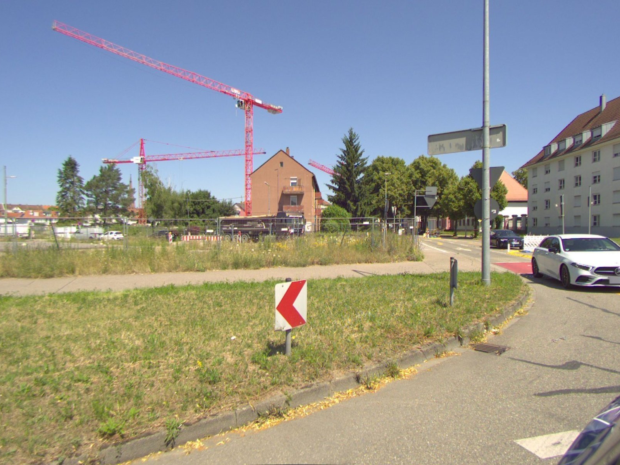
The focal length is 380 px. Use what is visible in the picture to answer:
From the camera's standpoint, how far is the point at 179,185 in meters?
72.2

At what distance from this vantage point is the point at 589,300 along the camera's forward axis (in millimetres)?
8453

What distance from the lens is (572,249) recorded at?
1089 cm

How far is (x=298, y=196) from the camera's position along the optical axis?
62.9 m

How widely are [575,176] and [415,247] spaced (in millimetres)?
52934

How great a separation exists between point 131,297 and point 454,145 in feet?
28.6

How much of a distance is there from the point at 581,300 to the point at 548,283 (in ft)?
9.49

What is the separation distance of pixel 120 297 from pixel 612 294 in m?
11.3

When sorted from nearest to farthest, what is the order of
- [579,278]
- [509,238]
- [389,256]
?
[579,278] → [389,256] → [509,238]

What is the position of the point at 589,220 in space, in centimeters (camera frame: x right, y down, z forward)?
(3831, -156, 5412)

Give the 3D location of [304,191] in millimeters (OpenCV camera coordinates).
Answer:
(-895, -5902, 57228)

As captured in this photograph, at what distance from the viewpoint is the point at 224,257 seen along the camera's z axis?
573 inches

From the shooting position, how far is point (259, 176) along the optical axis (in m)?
58.5

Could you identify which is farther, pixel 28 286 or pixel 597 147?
pixel 597 147

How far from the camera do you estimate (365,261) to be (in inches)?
648

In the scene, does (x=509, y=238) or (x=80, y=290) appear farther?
(x=509, y=238)

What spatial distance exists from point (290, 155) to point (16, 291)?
1975 inches

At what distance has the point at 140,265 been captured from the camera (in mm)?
13427

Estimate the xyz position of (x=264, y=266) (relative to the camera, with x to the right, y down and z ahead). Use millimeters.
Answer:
(-1775, 1276, 14841)

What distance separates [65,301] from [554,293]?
11165mm

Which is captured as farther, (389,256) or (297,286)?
(389,256)

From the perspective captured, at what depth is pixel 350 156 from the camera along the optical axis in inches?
2690

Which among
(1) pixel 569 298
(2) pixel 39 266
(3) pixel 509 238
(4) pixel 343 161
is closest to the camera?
(1) pixel 569 298
